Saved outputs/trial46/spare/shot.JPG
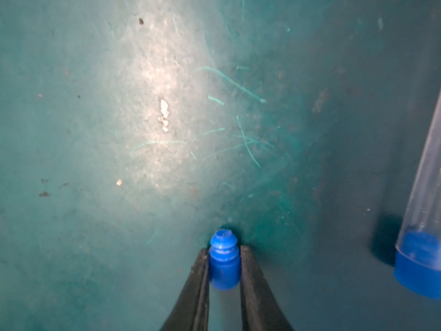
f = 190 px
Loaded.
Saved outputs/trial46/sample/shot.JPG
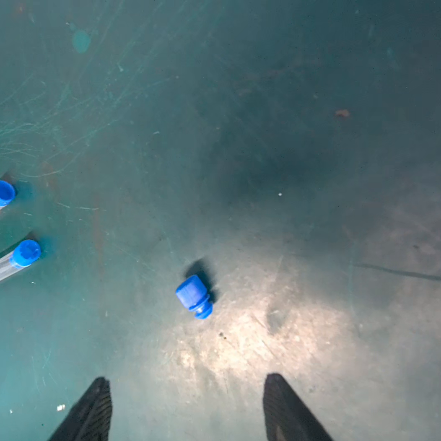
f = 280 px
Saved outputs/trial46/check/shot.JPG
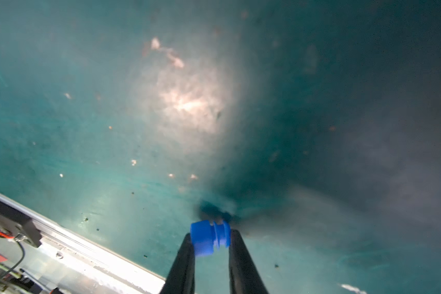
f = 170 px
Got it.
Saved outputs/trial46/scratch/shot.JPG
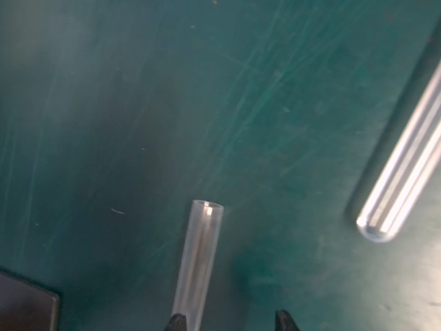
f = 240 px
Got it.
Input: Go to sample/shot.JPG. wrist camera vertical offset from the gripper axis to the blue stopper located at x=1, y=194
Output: 2.0 cm up
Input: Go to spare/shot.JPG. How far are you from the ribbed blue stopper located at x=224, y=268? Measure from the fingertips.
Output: 1.0 cm
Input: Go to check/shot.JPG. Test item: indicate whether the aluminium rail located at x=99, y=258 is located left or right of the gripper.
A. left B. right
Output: A. left
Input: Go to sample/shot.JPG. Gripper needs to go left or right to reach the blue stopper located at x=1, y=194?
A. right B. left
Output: B. left
